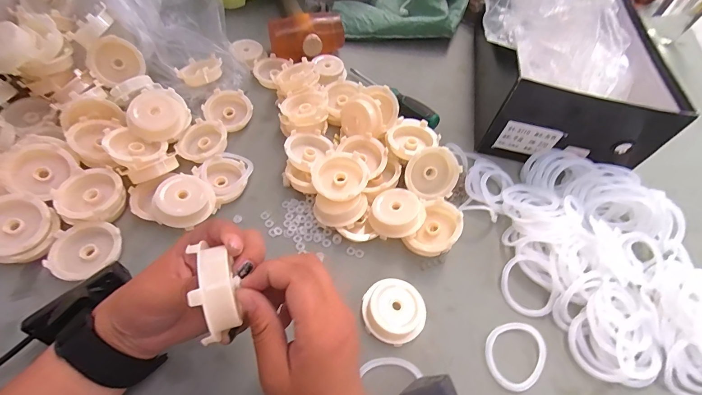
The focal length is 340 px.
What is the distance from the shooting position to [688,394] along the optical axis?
0.987ft

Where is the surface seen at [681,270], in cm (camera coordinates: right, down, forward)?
(33.4, 7.4, 34.0)

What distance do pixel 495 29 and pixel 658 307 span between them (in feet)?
1.076

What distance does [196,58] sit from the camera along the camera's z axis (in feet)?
1.522

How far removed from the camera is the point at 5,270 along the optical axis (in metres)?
0.311

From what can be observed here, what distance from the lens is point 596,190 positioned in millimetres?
384

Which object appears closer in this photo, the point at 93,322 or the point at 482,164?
the point at 93,322

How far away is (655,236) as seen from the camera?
14.25 inches

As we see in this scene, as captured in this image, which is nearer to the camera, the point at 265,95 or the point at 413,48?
the point at 265,95

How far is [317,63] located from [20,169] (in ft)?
1.190

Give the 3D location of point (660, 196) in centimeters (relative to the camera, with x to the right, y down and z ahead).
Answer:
(33.6, -0.1, 36.6)

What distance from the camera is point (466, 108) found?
1.590 ft

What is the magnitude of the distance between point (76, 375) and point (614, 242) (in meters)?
0.483

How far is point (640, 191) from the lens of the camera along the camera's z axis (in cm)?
36.6

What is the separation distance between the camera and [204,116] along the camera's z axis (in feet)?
1.385

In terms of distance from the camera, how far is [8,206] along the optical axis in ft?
1.050

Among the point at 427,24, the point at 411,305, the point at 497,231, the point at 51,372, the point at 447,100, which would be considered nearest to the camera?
the point at 51,372

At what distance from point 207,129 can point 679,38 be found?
881mm

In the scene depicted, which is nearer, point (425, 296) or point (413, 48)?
point (425, 296)

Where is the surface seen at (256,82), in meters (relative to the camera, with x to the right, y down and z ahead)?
(-0.137, -0.166, 0.486)

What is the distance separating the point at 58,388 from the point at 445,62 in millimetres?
590

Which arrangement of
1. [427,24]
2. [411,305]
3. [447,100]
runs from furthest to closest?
[427,24] > [447,100] > [411,305]

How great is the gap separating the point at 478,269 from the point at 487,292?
2.4 centimetres
